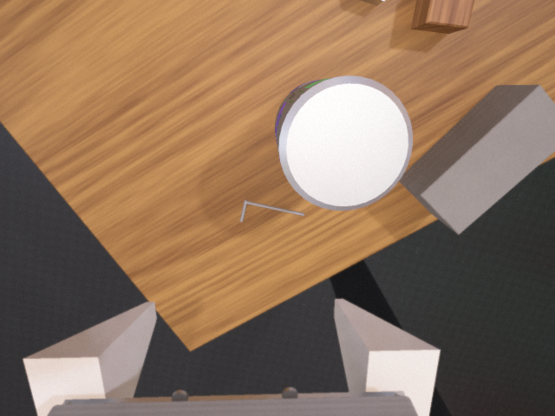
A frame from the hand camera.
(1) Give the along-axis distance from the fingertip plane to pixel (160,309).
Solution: Roughly 15.5 cm ahead of the tips.
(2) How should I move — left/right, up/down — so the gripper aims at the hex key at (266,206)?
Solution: Move 1.1 cm to the right and 0.2 cm up.
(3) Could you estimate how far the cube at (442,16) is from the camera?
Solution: I'd estimate 25.1 cm.
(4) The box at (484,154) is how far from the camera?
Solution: The depth is 26.1 cm.
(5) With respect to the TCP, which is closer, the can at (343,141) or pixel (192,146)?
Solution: The can at (343,141) is nearest.
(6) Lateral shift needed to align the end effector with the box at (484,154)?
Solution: 16.6 cm to the right or so.
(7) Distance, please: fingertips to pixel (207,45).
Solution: Approximately 20.6 cm.
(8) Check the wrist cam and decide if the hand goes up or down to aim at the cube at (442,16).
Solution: Up, toward the cube at (442,16).
